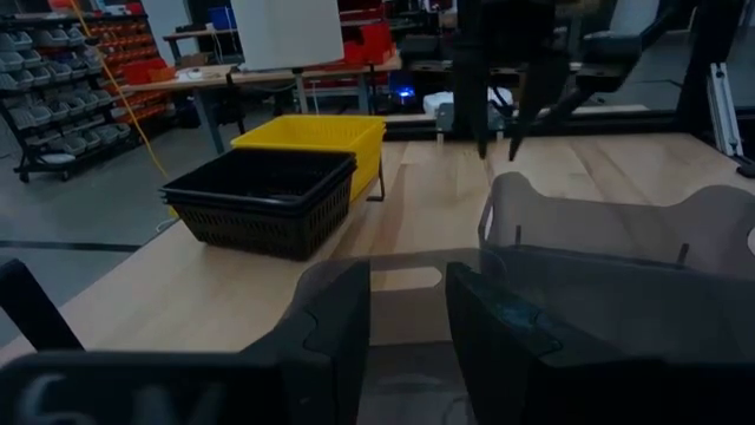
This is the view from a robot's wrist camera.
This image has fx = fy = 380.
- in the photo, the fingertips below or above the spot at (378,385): Above
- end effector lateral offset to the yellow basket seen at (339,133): Left 0.066 meters
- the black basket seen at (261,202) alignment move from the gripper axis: Left 0.108 meters; down 0.040 meters
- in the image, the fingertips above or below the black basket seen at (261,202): Below
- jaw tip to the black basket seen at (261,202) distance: 0.229 meters
